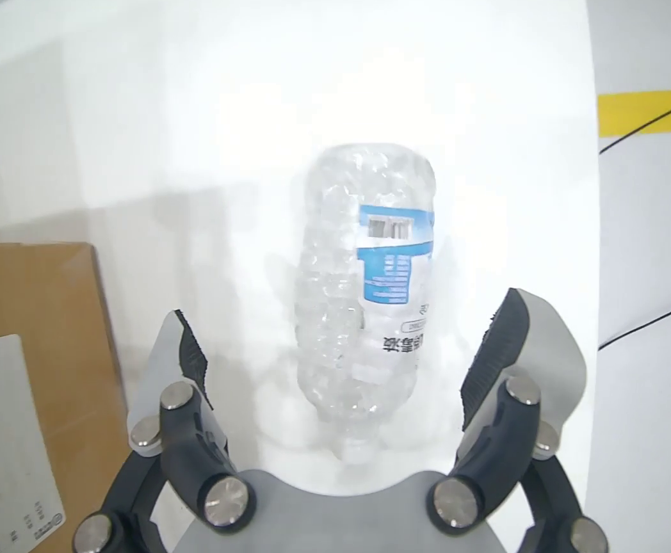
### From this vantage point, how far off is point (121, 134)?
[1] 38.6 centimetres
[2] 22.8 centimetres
[2]

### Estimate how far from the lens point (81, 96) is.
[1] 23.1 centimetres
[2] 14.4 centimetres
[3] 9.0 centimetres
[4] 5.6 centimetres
[1]

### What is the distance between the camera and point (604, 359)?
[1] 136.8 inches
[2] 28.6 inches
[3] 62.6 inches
[2]

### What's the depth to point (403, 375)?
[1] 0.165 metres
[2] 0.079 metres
[1]

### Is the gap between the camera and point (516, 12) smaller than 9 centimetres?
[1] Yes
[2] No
[2]

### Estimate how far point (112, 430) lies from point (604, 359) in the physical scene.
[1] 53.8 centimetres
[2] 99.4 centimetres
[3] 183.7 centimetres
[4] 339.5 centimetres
[2]

